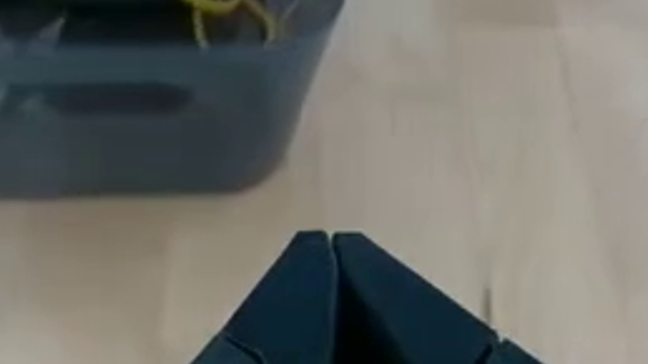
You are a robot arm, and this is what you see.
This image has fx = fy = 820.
camera-nearest of the surface at 347,23 and the surface at 420,237 ... the surface at 420,237
Euclidean distance the surface at 347,23 to the bin at 76,18 ... 10.2cm
farther of the surface at 566,31 and the surface at 43,267 ... the surface at 566,31
the surface at 36,121 range from camera ... 21.2cm
